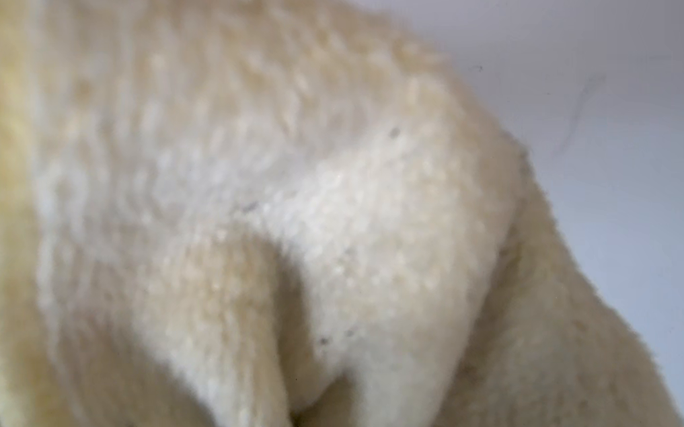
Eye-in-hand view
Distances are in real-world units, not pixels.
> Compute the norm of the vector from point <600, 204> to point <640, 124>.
62mm
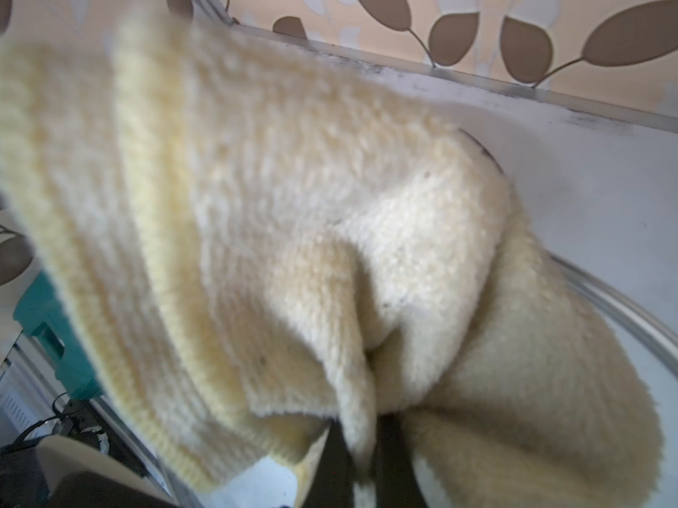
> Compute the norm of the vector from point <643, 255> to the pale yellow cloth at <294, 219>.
448mm
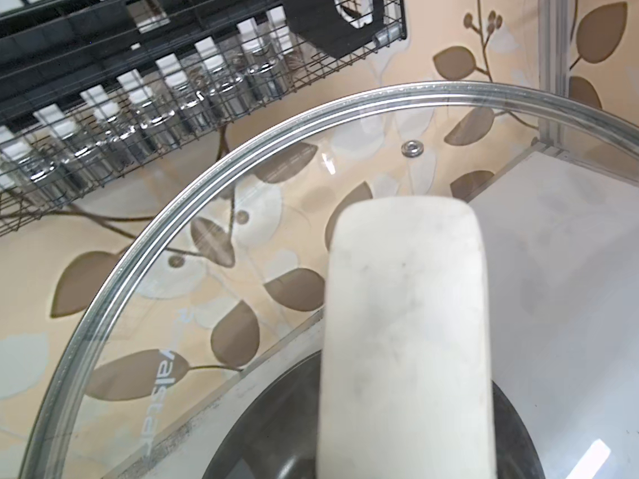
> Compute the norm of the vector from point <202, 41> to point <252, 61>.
32mm
